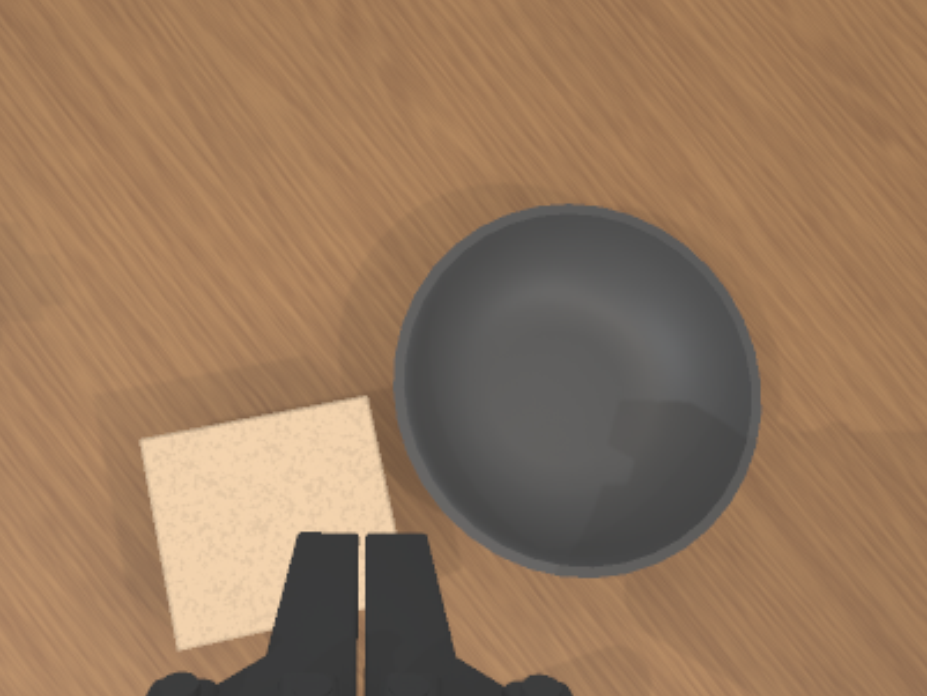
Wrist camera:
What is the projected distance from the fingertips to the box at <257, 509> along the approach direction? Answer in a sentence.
The approach-axis offset between the TCP and the box at <257, 509> is 10.3 centimetres.
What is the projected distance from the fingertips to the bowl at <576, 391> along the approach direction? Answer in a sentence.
The approach-axis offset between the TCP and the bowl at <576, 391> is 15.4 centimetres.
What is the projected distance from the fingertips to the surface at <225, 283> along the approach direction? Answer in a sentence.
The approach-axis offset between the TCP and the surface at <225, 283> is 16.4 centimetres.
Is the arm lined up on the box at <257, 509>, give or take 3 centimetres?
no
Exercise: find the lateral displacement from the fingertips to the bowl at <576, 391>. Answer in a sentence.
The lateral move that lines the hand up with the bowl at <576, 391> is 6.4 centimetres right.
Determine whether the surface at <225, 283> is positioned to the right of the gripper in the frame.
no
